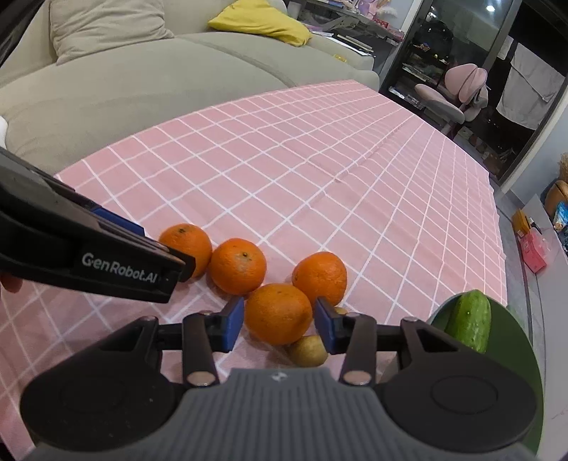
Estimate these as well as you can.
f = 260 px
| the point at <497, 228> compared to the point at <85, 343>, nearer | point at <85, 343> |
| shallower of the point at <162, 76> and the point at <399, 306> | point at <399, 306> |
| camera range to the point at <431, 156> (cm) | 54.5 |
| the point at <335, 251> depth (from camera) (cm) | 26.2 |
